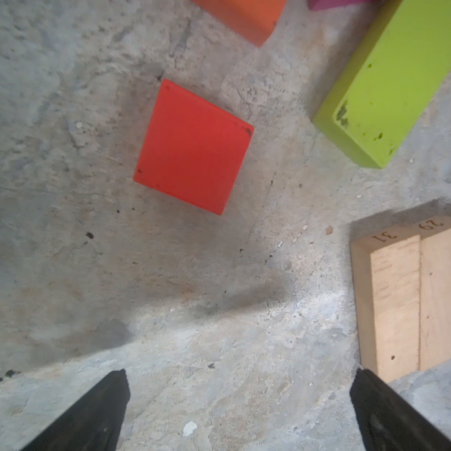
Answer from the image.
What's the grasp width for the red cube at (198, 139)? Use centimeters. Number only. 3.0
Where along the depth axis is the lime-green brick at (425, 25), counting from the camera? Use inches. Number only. 3.3
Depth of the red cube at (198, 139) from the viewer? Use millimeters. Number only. 79
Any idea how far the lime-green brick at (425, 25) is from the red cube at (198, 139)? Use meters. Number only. 0.083
